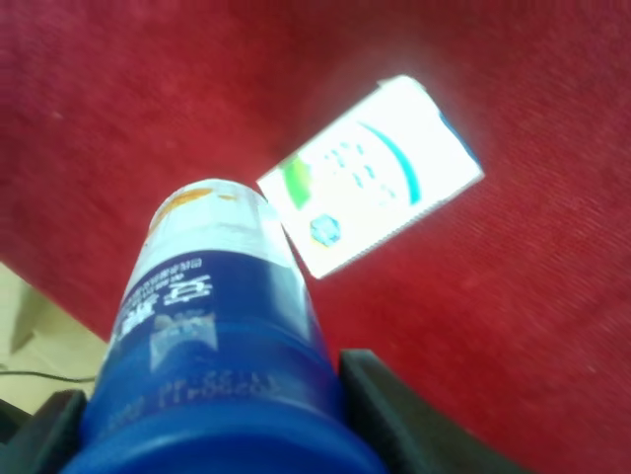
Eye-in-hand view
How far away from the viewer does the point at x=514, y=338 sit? 355 millimeters
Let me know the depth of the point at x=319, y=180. 321 millimeters
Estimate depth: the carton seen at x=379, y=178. 311 millimeters
